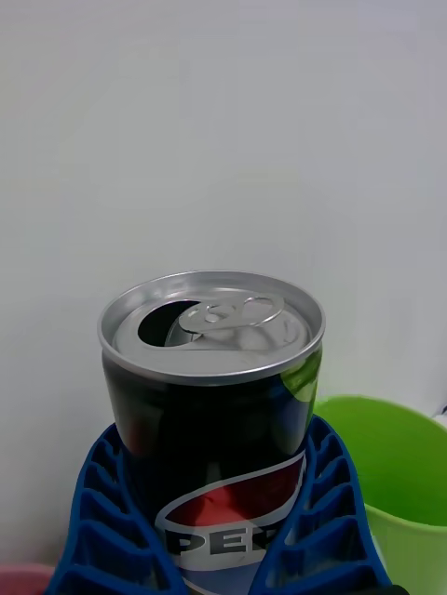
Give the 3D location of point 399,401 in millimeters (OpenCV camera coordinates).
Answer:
(294, 170, 605)

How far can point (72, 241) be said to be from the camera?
19.7 cm

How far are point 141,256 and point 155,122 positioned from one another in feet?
0.253

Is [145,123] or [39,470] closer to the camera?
[145,123]

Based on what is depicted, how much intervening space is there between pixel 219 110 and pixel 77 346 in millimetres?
170

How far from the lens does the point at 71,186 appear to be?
0.188m

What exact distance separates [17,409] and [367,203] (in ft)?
1.117

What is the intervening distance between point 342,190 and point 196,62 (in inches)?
6.88

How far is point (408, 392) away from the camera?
0.622m

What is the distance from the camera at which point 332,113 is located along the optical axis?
0.291 m

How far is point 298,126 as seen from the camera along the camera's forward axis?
27.3 centimetres

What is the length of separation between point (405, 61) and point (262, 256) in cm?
22.8

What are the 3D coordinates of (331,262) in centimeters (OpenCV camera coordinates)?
(10.5, -3.5, 35.3)

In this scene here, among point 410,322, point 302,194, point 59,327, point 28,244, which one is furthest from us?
point 410,322

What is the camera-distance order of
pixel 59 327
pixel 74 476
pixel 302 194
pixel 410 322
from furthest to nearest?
pixel 410 322, pixel 302 194, pixel 74 476, pixel 59 327

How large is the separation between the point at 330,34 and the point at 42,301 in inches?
10.64

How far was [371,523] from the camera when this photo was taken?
0.895 feet

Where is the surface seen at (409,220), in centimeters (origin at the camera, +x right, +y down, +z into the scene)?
(21.9, -9.2, 42.5)

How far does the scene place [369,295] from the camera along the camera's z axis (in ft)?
1.384

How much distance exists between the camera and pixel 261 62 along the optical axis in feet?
0.775

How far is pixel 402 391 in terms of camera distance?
1.979 ft

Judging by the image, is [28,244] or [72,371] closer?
[28,244]
